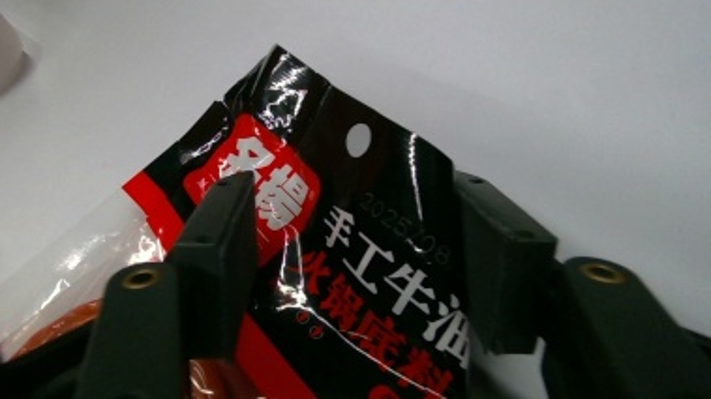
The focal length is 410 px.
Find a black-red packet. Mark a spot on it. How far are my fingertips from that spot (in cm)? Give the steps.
Where the fingertips would meet: pixel (344, 197), depth: about 11.2 cm
Black-red packet: pixel (355, 326), depth: about 8.0 cm
Ahead = object depth - fingertip depth = 8.0 - 11.2 = -3.2 cm
Right of the fingertips: about 0.0 cm
Down from the fingertips: about 2.4 cm
Distance = sqrt(ahead^2 + right^2 + down^2) = sqrt((-3.2)^2 + 0.0^2 + 2.4^2) = 4.0 cm
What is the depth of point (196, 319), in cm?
6.8
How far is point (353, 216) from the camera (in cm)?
9.0
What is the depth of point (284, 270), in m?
0.080
